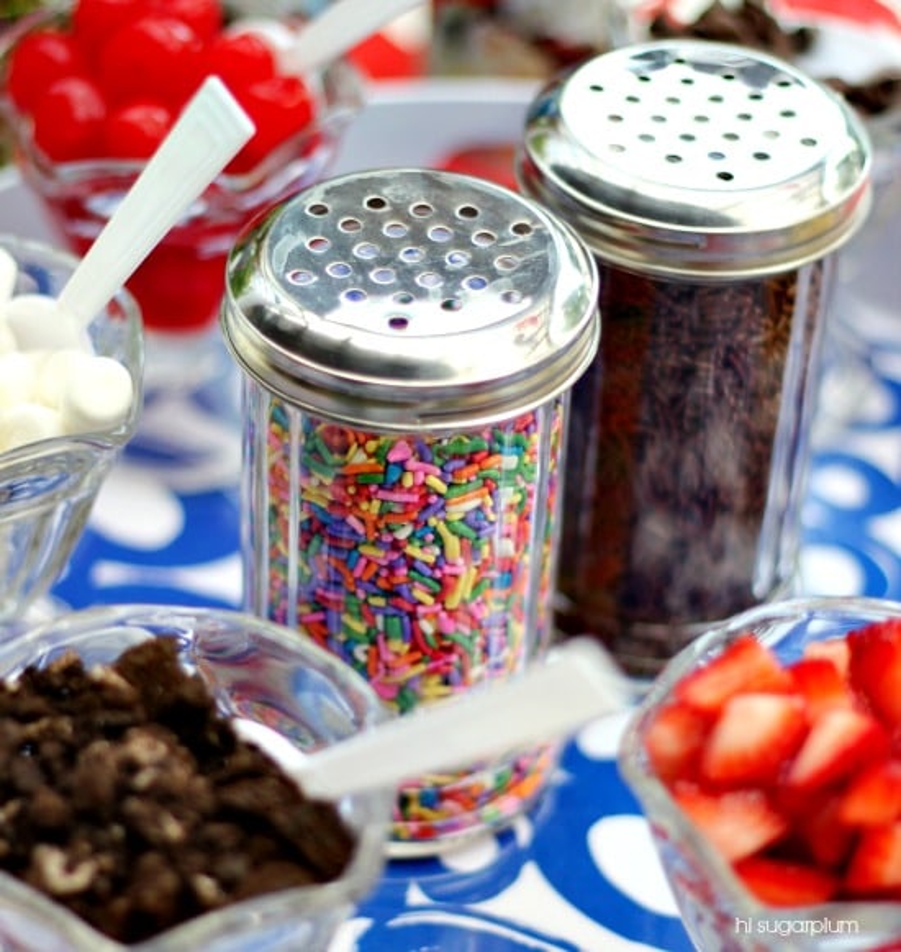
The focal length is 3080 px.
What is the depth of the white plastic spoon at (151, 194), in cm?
61.1
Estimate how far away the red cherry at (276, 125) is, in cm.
71.9
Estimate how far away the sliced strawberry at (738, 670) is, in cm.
57.6
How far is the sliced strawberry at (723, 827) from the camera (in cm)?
56.3
